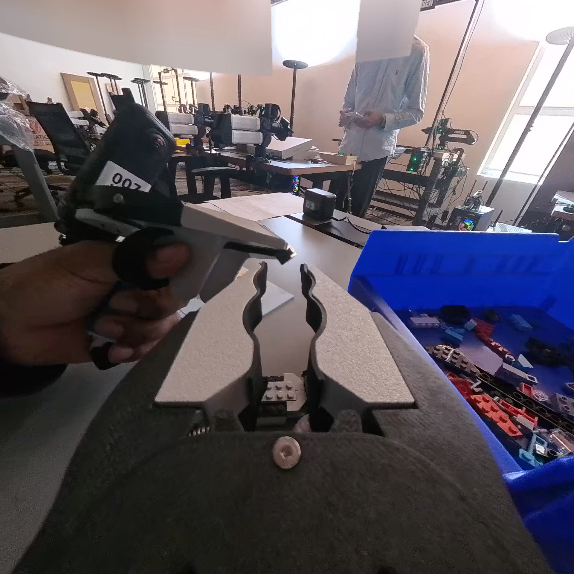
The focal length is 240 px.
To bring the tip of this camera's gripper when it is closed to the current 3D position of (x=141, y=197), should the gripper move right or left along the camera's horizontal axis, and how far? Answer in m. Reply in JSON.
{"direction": "left", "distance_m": 0.084}

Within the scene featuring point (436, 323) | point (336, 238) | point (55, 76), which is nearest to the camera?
point (436, 323)

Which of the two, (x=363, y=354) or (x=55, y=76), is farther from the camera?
(x=55, y=76)

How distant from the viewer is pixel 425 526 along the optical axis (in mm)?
42

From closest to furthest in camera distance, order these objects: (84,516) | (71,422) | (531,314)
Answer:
1. (84,516)
2. (71,422)
3. (531,314)

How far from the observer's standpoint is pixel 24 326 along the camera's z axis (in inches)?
5.78

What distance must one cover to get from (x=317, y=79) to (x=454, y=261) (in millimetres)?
4875

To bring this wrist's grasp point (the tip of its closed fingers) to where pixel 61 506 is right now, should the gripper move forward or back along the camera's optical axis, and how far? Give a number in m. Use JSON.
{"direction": "back", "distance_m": 0.107}

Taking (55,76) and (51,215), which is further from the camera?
(55,76)

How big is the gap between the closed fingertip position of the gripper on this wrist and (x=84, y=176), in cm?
17.3

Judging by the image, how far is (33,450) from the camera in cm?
15.5

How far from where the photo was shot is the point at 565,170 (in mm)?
2302

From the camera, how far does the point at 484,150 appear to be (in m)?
2.866

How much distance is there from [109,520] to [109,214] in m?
0.159

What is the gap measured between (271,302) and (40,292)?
204mm

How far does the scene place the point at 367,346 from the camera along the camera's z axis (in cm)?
8.1

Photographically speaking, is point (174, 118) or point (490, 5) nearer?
point (174, 118)

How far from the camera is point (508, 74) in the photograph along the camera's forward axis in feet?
8.168

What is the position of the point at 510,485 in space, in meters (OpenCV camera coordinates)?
(0.105, 0.093, 0.113)

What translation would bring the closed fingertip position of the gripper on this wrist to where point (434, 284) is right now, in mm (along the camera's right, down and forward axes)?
(184, 12, 146)

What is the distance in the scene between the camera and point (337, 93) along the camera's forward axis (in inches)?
146.87

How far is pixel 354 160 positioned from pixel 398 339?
1.768 m

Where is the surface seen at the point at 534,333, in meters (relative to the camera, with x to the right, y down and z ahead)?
(0.298, 0.055, 0.289)

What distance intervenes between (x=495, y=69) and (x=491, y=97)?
236 millimetres

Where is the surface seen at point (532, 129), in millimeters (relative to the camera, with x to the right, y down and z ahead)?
(2577, -1651, 2530)

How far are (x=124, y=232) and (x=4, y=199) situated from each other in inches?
170.55

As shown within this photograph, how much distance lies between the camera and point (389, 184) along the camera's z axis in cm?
317.3
